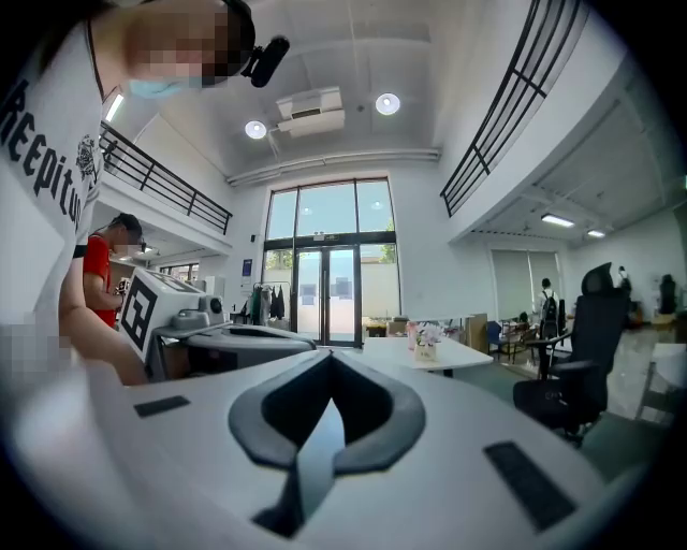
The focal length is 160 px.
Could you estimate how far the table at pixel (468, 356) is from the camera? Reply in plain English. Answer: In this image, the depth of the table at pixel (468, 356) is roughly 0.671 metres.
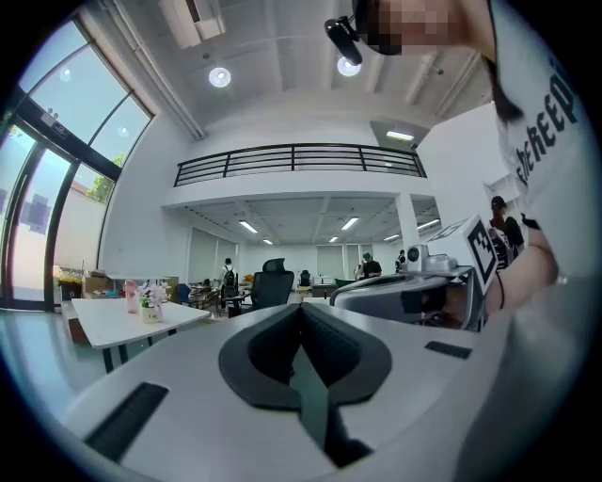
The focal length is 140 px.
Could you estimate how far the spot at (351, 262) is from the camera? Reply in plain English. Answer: In this image, the depth of the spot at (351, 262) is roughly 5.884 metres.
